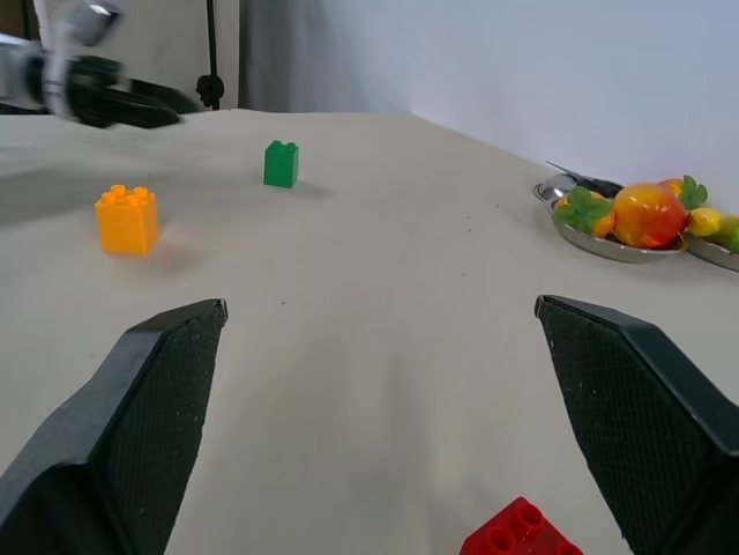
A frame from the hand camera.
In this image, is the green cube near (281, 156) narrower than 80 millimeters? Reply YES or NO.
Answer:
YES
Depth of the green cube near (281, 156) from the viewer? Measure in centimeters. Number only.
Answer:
47.6
